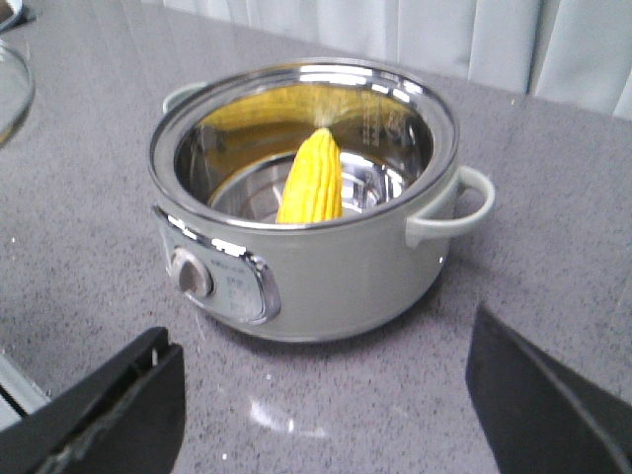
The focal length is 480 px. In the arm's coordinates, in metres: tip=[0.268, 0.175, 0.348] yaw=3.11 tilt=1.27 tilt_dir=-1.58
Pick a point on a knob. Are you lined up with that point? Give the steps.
Knob: pixel (190, 276)
Spot straight below the gripper: below the picture
Gap right in the picture ~ -0.099 m
Gap up in the picture ~ 0.172 m
Picture right, in the arm's axes = (cos(yaw), sin(yaw)) = (cos(3.11), sin(3.11)) = (-1.000, 0.032)
Picture up, in the arm's axes = (-sin(yaw), cos(yaw)) = (-0.032, -1.000)
Move = gap right * picture right + gap up * picture up = -0.099 * (-1.000, 0.032) + 0.172 * (-0.032, -1.000) = (0.093, -0.175) m
New position = tip + move = (0.268, 0.175) + (0.093, -0.175) = (0.361, 0.000) m
Distance to move = sqrt(0.093**2 + (-0.175)**2) = 0.198 m
Lined up (within 0.02 m)? 0.198 >= 0.02, so no
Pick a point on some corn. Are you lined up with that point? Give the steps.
Corn: pixel (312, 193)
Spot straight below the gripper: below the picture
Gap right in the picture ~ -0.014 m
Gap up in the picture ~ 0.246 m
Picture right, in the arm's axes = (cos(yaw), sin(yaw)) = (cos(3.11), sin(3.11)) = (-1.000, 0.032)
Picture up, in the arm's axes = (-sin(yaw), cos(yaw)) = (-0.032, -1.000)
Move = gap right * picture right + gap up * picture up = -0.014 * (-1.000, 0.032) + 0.246 * (-0.032, -1.000) = (0.006, -0.246) m
New position = tip + move = (0.268, 0.175) + (0.006, -0.246) = (0.274, -0.071) m
Distance to move = sqrt(0.006**2 + (-0.246)**2) = 0.246 m
Lined up (within 0.02 m)? 0.246 >= 0.02, so no
